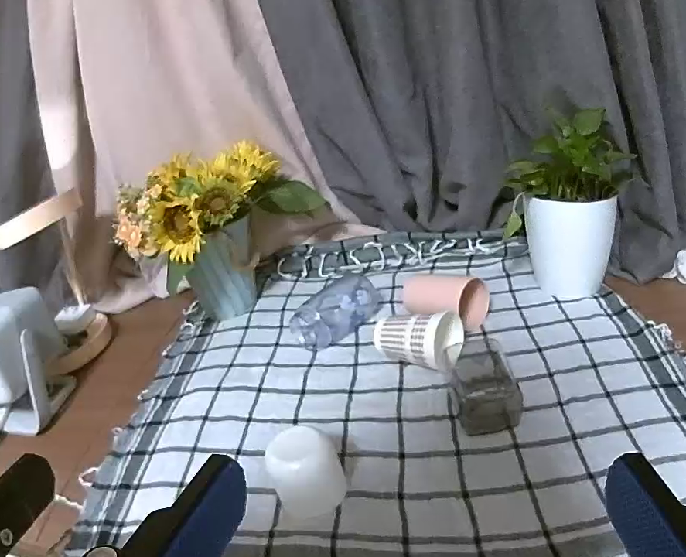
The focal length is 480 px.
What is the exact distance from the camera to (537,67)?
2.108 ft

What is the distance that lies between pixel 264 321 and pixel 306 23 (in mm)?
476

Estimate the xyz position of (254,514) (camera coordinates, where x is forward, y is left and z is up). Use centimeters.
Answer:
(40.3, 9.0, -21.6)

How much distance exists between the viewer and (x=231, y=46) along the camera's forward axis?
2.334 feet

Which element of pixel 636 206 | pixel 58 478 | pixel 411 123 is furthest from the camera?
pixel 411 123

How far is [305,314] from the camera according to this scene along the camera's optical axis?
2.053ft

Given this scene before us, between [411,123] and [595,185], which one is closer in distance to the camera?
[595,185]

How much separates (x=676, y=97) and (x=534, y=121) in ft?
0.808

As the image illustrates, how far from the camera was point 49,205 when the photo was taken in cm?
64.8

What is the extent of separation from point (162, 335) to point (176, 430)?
0.957ft

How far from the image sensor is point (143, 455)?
506mm

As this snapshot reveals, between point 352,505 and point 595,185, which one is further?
point 595,185

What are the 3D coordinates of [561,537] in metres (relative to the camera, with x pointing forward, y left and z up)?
(0.309, -0.168, -0.206)

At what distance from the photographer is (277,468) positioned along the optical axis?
381mm

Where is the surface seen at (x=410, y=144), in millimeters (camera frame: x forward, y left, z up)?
(760, -105, 222)

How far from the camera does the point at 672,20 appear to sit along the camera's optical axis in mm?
472

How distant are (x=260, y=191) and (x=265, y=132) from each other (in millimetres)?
105

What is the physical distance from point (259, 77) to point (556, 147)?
503mm

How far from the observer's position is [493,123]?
703mm

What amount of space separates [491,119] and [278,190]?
1.176ft

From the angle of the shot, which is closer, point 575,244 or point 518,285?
point 575,244

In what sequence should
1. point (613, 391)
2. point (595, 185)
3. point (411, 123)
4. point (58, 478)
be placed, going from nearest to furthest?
point (613, 391)
point (58, 478)
point (595, 185)
point (411, 123)

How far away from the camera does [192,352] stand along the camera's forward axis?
2.300ft
